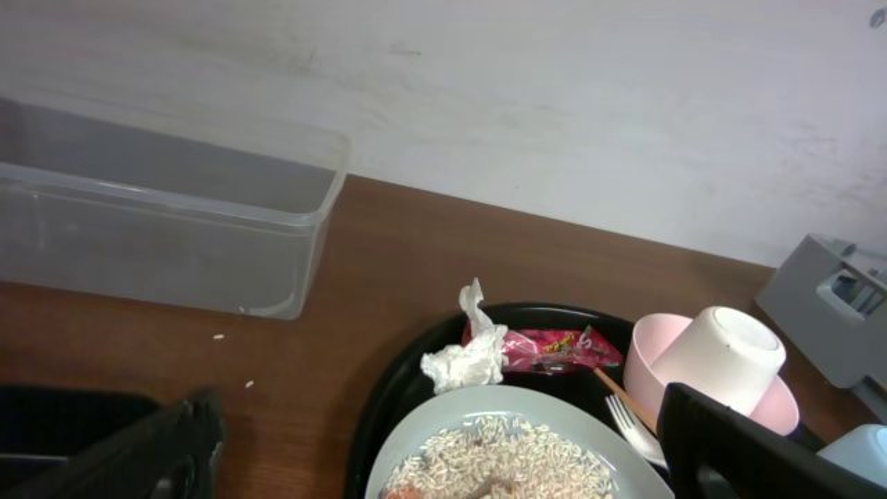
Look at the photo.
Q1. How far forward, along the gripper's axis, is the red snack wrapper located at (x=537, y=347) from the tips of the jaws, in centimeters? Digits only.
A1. 22.0

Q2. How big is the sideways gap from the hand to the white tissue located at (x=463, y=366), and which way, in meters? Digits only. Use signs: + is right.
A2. 0.014

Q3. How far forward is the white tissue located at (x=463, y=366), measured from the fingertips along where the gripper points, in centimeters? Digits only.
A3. 18.6

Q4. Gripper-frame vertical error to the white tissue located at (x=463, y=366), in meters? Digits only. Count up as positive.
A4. -0.148

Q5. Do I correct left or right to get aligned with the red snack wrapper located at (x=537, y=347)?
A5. right

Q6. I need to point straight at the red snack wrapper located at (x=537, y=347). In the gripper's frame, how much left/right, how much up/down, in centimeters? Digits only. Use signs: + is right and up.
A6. [7.4, -15.7]

